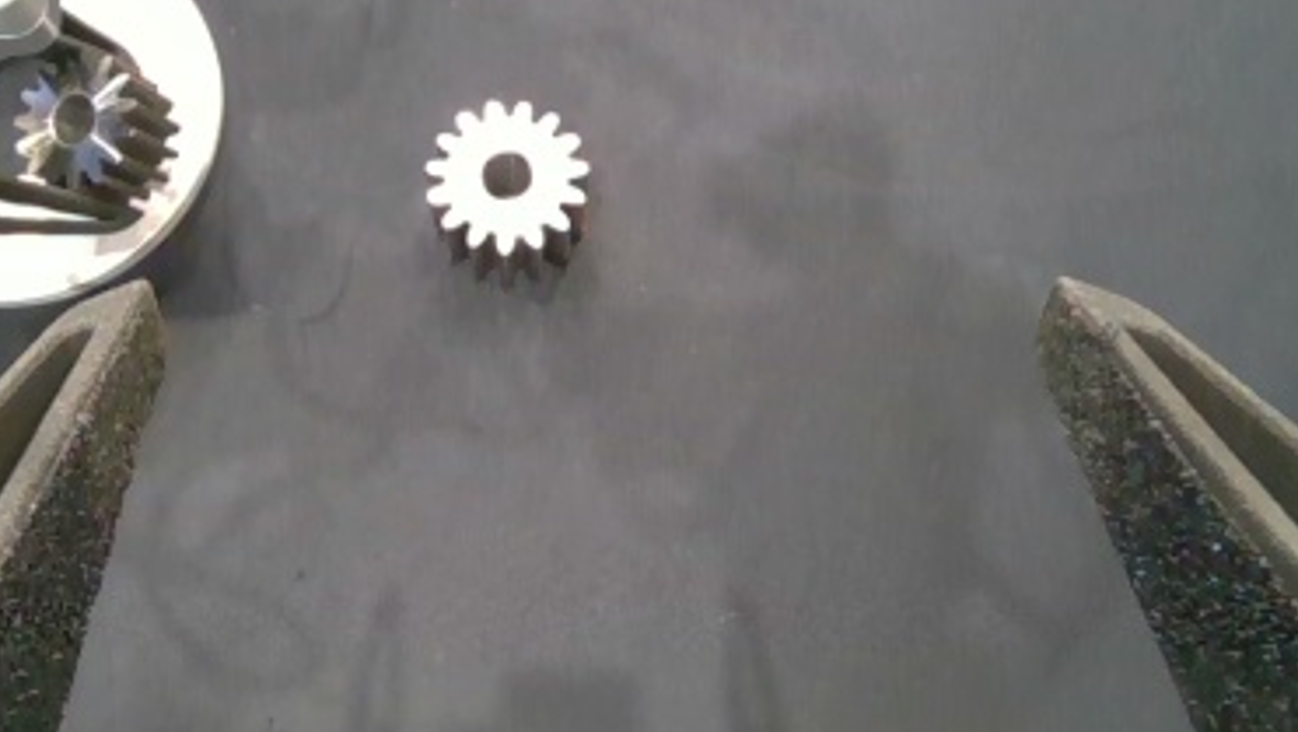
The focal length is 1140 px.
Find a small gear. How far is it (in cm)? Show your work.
Pixel: (505, 194)
Opposite edges: (509, 110), (509, 278)
Span in pixels = 278 − 110 = 168 px
True span ≈ 5.2 cm
Distance from the camera = focal length × true span ÷ span in pixels = 1140 × 5.2 ÷ 168 = 35.3 cm
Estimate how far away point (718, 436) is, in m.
0.356
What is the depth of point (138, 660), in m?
0.350
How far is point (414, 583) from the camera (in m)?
0.350
